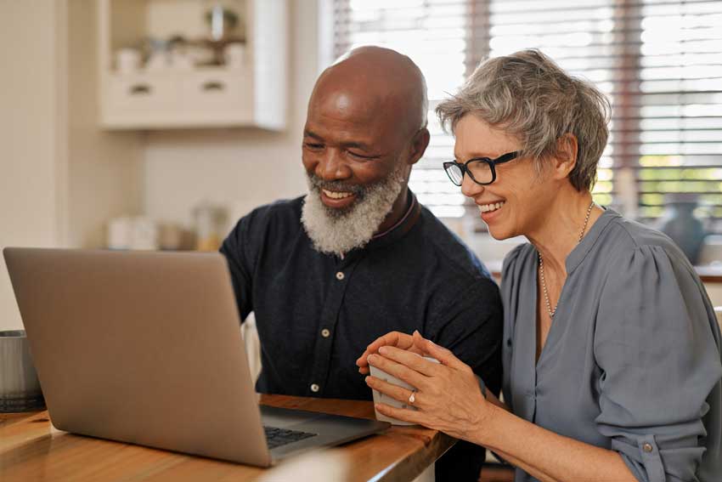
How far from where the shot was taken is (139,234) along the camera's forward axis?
3.27 meters

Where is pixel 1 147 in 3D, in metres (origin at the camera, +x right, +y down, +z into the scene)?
(-1.36, -0.35, 3.04)

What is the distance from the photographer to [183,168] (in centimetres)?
354

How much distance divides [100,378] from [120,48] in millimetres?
2500

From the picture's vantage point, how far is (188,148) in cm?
353

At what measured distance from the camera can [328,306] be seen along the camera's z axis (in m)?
1.68

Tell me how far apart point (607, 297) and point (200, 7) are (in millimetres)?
2666

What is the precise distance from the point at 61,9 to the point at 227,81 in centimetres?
65

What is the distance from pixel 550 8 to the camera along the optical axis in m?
3.36

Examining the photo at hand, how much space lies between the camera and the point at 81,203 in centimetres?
310

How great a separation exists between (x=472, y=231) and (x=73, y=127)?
1.66 metres

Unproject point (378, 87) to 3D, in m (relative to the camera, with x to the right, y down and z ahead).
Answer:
(0.03, -0.31, 1.61)

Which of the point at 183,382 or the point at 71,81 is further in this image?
the point at 71,81

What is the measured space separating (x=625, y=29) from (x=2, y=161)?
251cm

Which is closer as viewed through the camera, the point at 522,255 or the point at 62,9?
the point at 522,255

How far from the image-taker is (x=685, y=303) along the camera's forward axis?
3.96 ft

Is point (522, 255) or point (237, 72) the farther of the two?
point (237, 72)

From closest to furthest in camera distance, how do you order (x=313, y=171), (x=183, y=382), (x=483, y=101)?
(x=183, y=382)
(x=483, y=101)
(x=313, y=171)

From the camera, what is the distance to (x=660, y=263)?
3.93 feet

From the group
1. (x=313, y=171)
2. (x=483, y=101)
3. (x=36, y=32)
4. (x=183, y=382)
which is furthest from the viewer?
(x=36, y=32)

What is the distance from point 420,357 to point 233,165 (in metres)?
2.41

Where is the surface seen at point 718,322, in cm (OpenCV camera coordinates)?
(60, 14, 134)

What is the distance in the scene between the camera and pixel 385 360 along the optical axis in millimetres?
1209
